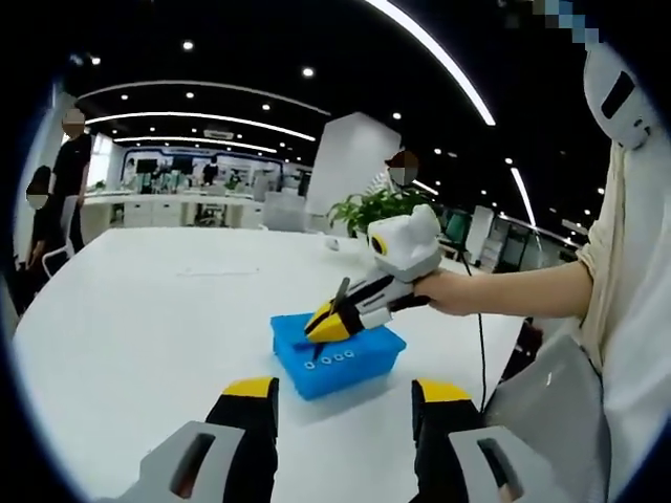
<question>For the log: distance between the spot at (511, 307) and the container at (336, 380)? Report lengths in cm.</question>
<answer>23.6 cm</answer>
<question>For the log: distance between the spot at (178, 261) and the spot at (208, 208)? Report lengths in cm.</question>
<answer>419.8 cm</answer>
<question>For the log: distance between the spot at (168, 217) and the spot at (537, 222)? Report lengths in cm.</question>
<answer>660.5 cm</answer>
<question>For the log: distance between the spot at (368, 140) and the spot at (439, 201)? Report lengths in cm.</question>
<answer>262.3 cm</answer>
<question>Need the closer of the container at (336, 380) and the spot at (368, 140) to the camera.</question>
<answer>The container at (336, 380)</answer>
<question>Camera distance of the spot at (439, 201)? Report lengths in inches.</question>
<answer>185.8 in</answer>
